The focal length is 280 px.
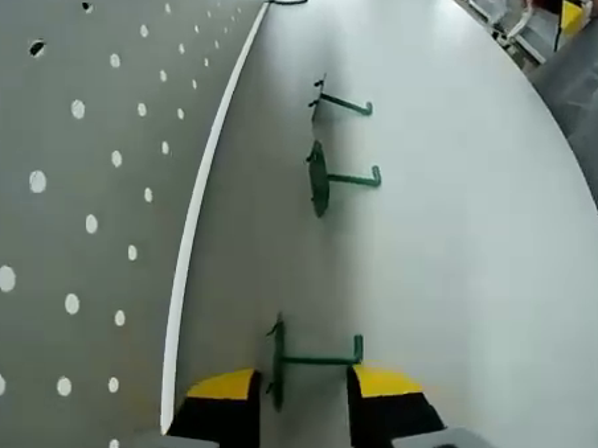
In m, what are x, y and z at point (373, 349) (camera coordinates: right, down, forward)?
(0.036, 0.060, 0.122)

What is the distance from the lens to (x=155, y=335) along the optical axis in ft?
0.35

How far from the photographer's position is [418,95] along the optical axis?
0.664 ft

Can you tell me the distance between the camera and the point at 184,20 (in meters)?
0.11

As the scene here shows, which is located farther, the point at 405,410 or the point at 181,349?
the point at 181,349

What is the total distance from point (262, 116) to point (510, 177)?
0.19 metres

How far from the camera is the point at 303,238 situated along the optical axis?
0.487ft

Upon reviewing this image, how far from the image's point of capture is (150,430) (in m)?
0.09

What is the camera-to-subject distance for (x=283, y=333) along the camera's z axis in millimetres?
127

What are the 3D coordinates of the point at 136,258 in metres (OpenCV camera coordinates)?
(-0.065, 0.013, 0.098)

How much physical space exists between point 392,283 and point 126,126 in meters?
0.14

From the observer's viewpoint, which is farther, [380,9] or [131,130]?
[380,9]

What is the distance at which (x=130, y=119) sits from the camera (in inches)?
3.41

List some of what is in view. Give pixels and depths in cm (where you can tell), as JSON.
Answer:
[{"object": "pegboard", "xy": [45, 196]}, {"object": "white bench", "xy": [470, 222], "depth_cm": 15.0}]

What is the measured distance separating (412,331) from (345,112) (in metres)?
0.15

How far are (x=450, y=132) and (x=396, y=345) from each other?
15.9 cm

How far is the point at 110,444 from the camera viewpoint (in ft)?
0.19

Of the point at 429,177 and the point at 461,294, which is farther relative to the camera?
the point at 429,177
